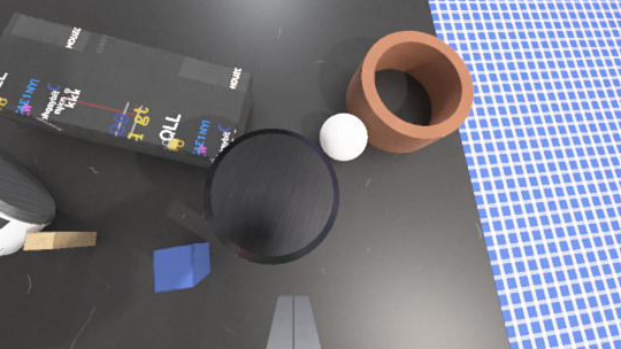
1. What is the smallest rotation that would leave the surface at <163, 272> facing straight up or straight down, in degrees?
0 degrees
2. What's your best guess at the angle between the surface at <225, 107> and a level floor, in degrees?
0 degrees
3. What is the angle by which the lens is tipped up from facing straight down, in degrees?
13 degrees
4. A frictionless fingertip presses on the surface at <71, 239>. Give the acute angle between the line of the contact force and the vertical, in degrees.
90 degrees
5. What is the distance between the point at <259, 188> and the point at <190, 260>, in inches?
3 inches
